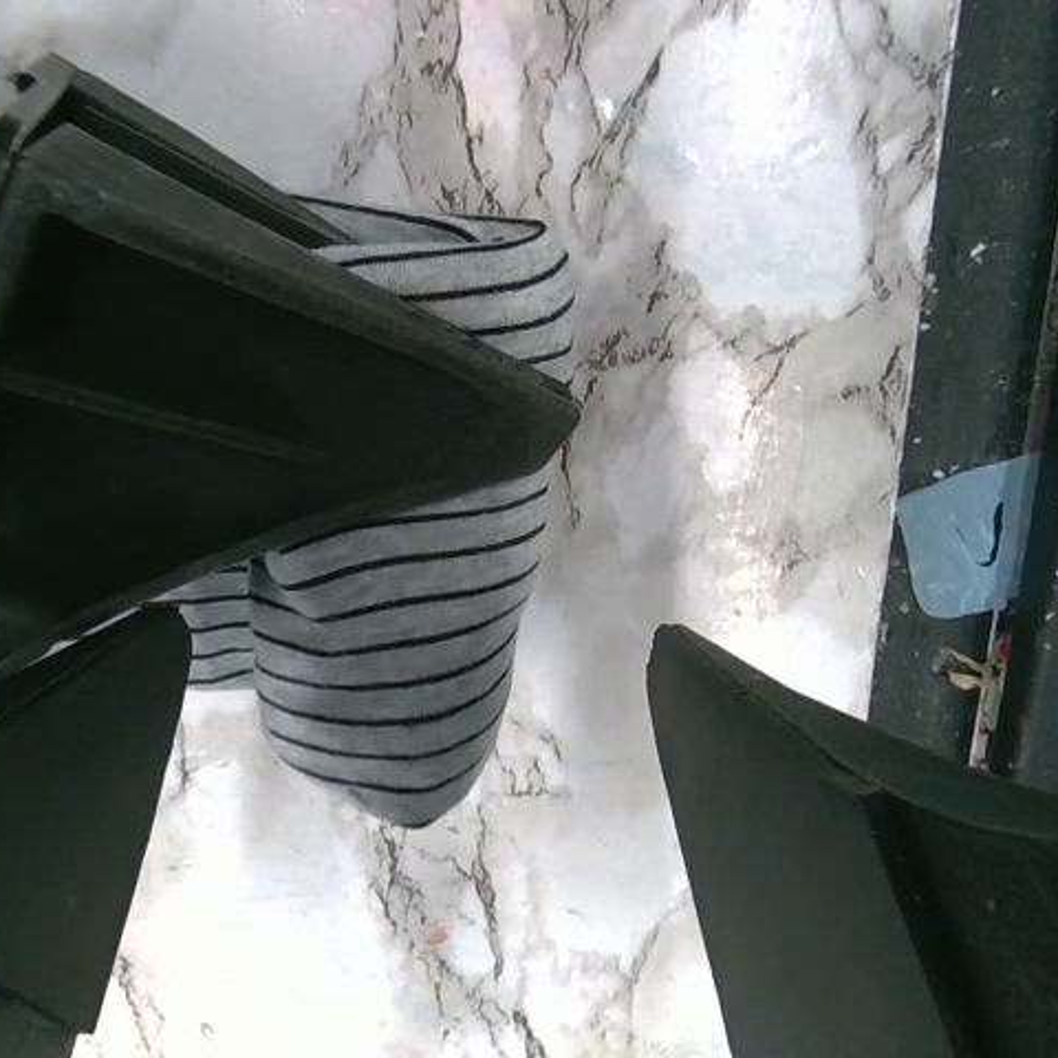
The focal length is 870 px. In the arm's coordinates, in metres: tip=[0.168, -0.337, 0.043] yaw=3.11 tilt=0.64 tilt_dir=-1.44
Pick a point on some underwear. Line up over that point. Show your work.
Underwear: pixel (413, 640)
Spot straight below the gripper: (398, 648)
Error right in the image ≈ 0.005 m
Error up in the image ≈ 0.007 m
Image right, in the arm's axes = (cos(yaw), sin(yaw)) = (cos(3.11), sin(3.11)) = (-1.000, 0.032)
Image up, in the arm's axes = (-sin(yaw), cos(yaw)) = (-0.032, -1.000)
Move = error right * image right + error up * image up = 0.005 * (-1.000, 0.032) + 0.007 * (-0.032, -1.000) = (-0.005, -0.007) m
Goal = tip + move = (0.168, -0.337) + (-0.005, -0.007) = (0.163, -0.344) m
Length of the move = sqrt((-0.005)^2 + (-0.007)^2) = 0.009 m
Lined up already (within 0.02 m)? 0.009 < 0.02, so yes
